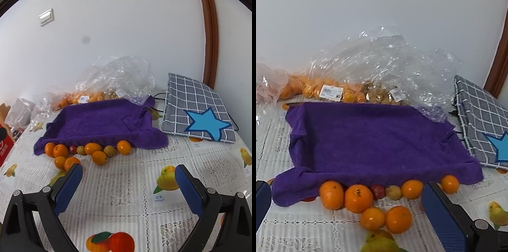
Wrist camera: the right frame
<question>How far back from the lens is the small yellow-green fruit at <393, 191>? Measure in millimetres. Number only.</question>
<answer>294</answer>
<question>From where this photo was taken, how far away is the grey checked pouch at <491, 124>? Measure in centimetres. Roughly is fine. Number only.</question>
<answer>53</answer>
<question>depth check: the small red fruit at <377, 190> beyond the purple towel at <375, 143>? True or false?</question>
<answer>false</answer>
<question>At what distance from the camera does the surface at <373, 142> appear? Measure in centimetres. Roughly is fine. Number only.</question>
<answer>40</answer>
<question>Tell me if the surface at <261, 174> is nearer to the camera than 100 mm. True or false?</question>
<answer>false</answer>
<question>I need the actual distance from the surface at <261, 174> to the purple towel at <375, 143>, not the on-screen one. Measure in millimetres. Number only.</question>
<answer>227</answer>
